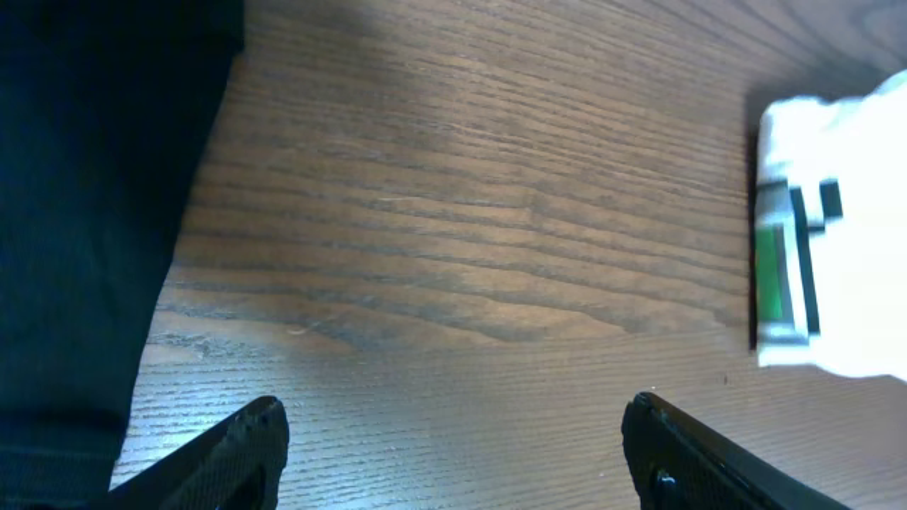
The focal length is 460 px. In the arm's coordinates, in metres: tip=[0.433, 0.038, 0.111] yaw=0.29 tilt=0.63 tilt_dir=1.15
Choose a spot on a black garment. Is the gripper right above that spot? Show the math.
Black garment: pixel (115, 64)
Where the gripper would land: (338, 332)
Error right in the image ≈ -0.082 m
Error up in the image ≈ 0.102 m
Image right, in the arm's axes = (cos(yaw), sin(yaw)) = (cos(0.29), sin(0.29)) = (0.958, 0.286)
Image up, in the arm's axes = (-sin(yaw), cos(yaw)) = (-0.286, 0.958)
Move = error right · image right + error up · image up = -0.082 · (0.958, 0.286) + 0.102 · (-0.286, 0.958) = (-0.108, 0.074) m
Target = tip + move = (0.433, 0.038) + (-0.108, 0.074) = (0.325, 0.112) m
Length of the move = √((-0.108)² + 0.074²) = 0.131 m
Lined up (within 0.02 m)? 0.131 ≥ 0.02, so no
